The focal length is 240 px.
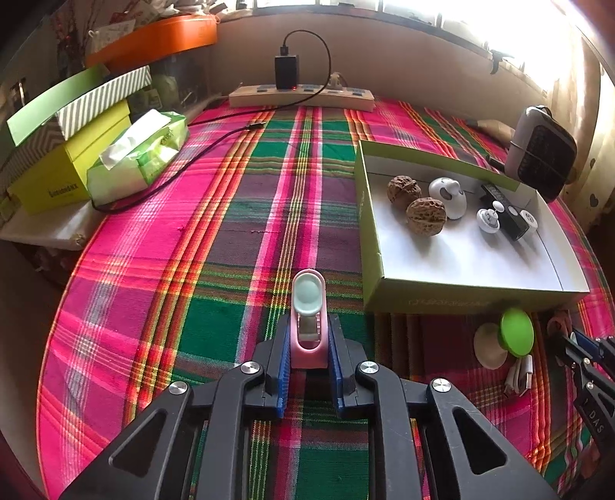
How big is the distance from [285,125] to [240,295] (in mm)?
249

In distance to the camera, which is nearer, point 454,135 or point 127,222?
point 127,222

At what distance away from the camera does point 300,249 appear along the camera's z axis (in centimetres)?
15.9

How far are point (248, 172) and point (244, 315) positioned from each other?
0.145 m

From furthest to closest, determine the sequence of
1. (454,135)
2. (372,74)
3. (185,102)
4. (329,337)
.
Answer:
(372,74) > (185,102) > (454,135) > (329,337)

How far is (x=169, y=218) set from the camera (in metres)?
0.177

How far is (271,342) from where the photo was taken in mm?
94

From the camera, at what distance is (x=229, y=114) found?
0.325 metres

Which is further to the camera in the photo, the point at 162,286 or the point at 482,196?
the point at 482,196

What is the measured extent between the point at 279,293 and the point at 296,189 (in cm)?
10.0

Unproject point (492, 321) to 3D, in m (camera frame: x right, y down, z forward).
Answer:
(0.130, 0.042, 0.125)

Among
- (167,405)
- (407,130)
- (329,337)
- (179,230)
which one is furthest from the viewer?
(407,130)

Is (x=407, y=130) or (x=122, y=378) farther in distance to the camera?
(x=407, y=130)

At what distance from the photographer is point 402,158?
0.636 feet

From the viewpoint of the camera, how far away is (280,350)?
0.088 metres

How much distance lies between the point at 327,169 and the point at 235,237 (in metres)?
0.112

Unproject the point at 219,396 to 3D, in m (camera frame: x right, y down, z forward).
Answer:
(-0.027, 0.042, 0.061)

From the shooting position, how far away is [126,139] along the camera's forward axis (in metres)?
0.173

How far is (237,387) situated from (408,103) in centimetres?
56.9

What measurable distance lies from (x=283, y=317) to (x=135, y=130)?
0.261m

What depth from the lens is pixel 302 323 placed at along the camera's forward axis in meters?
0.106

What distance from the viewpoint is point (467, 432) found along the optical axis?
44 millimetres

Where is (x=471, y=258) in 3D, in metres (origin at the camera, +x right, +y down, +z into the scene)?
(0.131, -0.002, 0.156)
